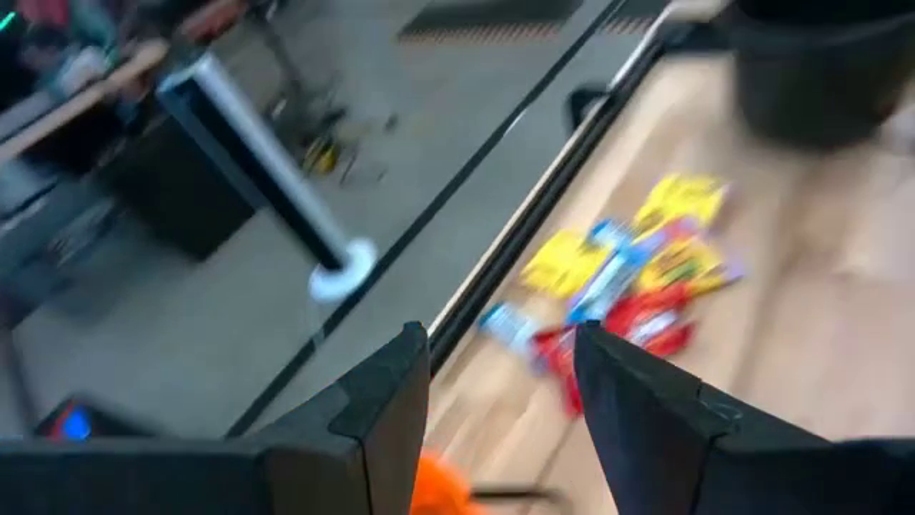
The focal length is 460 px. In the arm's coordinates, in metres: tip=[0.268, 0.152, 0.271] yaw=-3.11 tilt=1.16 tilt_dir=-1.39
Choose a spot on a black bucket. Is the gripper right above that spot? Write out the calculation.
Black bucket: at (824, 50)
Going straight down, the gripper lands: below the image
Offset right in the image ≈ 0.253 m
Offset up in the image ≈ 0.321 m
Image right, in the arm's axes = (cos(yaw), sin(yaw)) = (cos(-3.11), sin(-3.11)) = (-1.000, -0.032)
Image up, in the arm's axes = (-sin(yaw), cos(yaw)) = (0.032, -1.000)
Move = offset right × image right + offset up × image up = 0.253 × (-1.000, -0.032) + 0.321 × (0.032, -1.000) = (-0.243, -0.329) m
Goal = tip + move = (0.268, 0.152) + (-0.243, -0.329) = (0.025, -0.177) m
Length of the move = √((-0.243)² + (-0.329)²) = 0.409 m
Lined up (within 0.02 m)? 0.409 ≥ 0.02, so no
